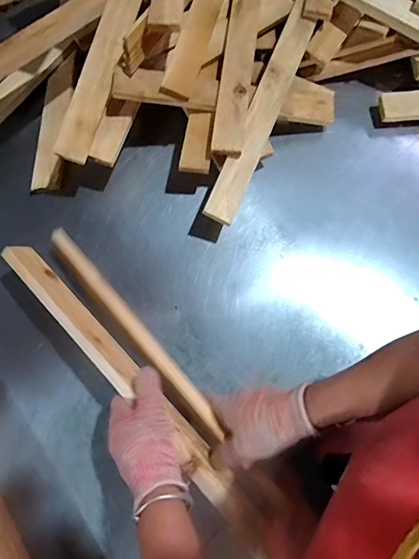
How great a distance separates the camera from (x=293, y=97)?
2.293 ft

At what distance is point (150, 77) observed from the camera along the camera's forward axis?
1.986 feet

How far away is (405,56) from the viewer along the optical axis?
2.291ft

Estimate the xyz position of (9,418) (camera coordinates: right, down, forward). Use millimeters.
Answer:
(-303, 209, 584)

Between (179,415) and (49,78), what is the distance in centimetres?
68.2

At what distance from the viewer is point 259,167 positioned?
69.3cm

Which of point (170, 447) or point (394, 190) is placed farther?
point (394, 190)

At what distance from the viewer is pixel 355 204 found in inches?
27.27

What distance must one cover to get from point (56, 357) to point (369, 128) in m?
0.683

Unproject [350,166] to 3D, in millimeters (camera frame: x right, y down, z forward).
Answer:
(254, -204, 704)

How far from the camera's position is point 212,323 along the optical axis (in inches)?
24.29

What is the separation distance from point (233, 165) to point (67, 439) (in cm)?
49.0

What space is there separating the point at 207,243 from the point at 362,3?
0.496 metres

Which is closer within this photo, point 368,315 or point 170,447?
point 170,447

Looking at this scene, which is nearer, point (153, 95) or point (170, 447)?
point (170, 447)

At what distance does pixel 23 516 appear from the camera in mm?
564

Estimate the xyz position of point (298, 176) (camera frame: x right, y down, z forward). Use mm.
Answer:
(159, -186, 698)

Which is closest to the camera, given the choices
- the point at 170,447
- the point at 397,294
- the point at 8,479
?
the point at 170,447

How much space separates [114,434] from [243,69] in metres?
0.588

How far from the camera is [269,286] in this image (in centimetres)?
63.4

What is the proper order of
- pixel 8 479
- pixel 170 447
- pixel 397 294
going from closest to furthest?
1. pixel 170 447
2. pixel 8 479
3. pixel 397 294

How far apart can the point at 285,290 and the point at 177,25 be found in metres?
0.437

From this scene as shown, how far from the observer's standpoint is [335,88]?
74.6cm
